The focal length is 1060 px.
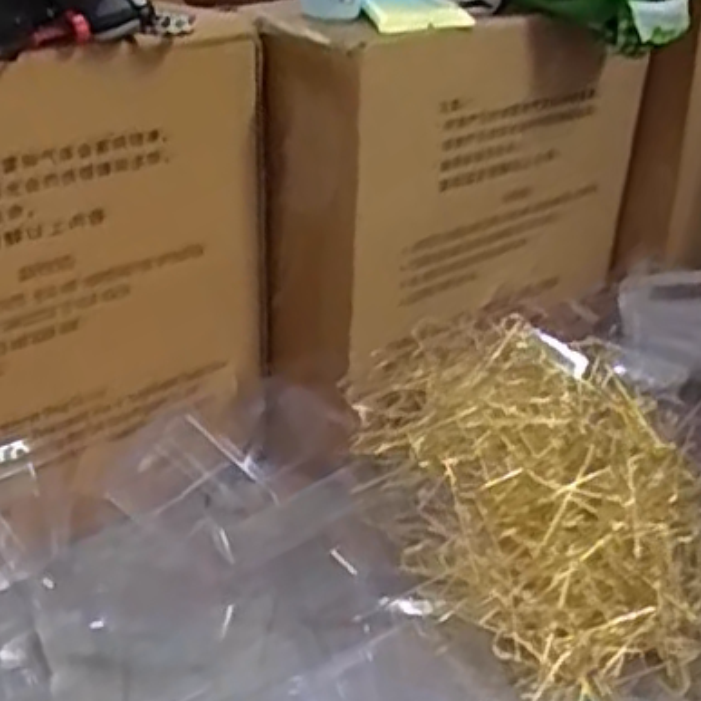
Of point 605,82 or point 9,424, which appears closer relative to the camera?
point 9,424

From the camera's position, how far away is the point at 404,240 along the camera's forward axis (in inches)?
24.74

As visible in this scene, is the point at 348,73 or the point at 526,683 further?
the point at 348,73

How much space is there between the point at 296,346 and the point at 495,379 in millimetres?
138

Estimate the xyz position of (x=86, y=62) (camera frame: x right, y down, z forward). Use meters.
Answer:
(-0.126, -0.136, 0.517)

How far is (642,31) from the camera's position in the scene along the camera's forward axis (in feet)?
2.050

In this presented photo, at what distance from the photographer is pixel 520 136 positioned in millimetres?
671

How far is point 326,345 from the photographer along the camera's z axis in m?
0.615

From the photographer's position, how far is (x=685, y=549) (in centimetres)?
51.6

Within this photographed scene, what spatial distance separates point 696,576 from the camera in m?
0.504

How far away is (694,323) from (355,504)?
315mm

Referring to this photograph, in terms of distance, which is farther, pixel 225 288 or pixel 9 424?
pixel 225 288

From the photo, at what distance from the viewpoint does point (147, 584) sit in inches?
21.79

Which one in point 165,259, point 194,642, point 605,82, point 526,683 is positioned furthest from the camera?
point 605,82

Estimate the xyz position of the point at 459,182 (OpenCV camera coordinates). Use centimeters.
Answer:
(6.5, -10.1, 64.7)

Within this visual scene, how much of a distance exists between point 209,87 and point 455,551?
276mm

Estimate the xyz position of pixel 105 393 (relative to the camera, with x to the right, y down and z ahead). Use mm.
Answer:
(-135, 24, 586)

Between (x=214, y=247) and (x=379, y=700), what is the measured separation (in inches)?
10.60

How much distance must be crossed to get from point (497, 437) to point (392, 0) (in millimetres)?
268

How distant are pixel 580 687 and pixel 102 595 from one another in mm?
247

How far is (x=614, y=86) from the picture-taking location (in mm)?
726

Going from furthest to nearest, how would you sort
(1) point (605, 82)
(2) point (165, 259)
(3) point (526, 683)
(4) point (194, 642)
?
(1) point (605, 82), (2) point (165, 259), (4) point (194, 642), (3) point (526, 683)

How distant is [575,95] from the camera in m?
0.697
